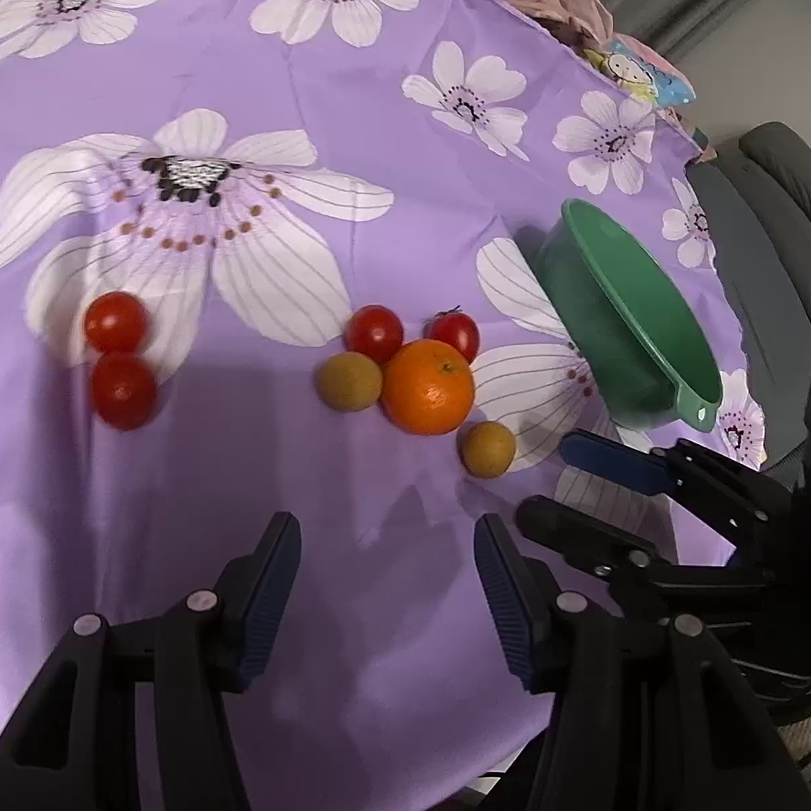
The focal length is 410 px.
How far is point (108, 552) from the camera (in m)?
0.10
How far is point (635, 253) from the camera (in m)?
0.33
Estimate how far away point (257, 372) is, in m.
0.17
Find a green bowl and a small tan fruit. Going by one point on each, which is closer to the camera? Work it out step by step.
Green bowl: at (634, 327), depth ≈ 20.4 cm
Small tan fruit: at (348, 382), depth ≈ 16.5 cm
Depths: 16.5 < 20.4
Answer: small tan fruit
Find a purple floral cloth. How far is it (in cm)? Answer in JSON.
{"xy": [192, 137], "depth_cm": 20.3}
